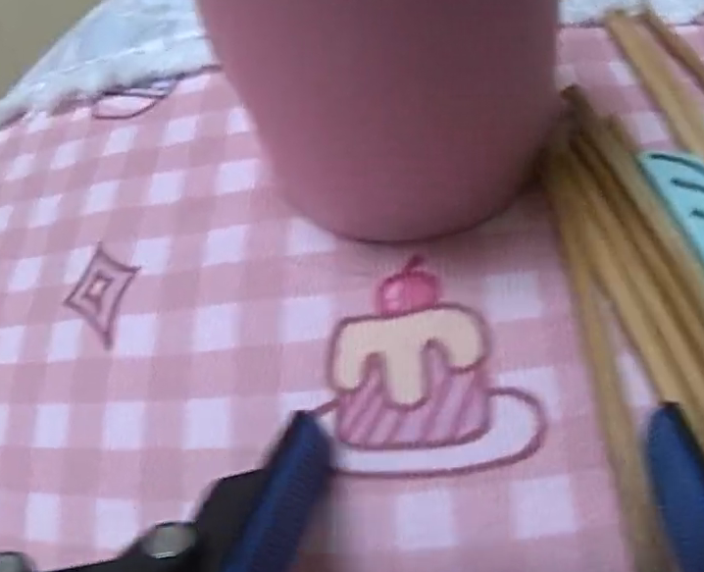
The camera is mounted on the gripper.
how much farther is the spot at pixel (40, 247) compared to the spot at pixel (661, 95)
Measure in centimetres.
2.5cm.
Find which of the spot at pixel (347, 55) and the spot at pixel (340, 438) lies farther from the camera.
The spot at pixel (340, 438).
Which has the larger distance to the camera, the spot at pixel (270, 541) or the spot at pixel (511, 360)?
The spot at pixel (511, 360).
Tell me how far into the scene the spot at pixel (283, 96) sits, measured from the camera. Measure in centimetres.
11.6cm.
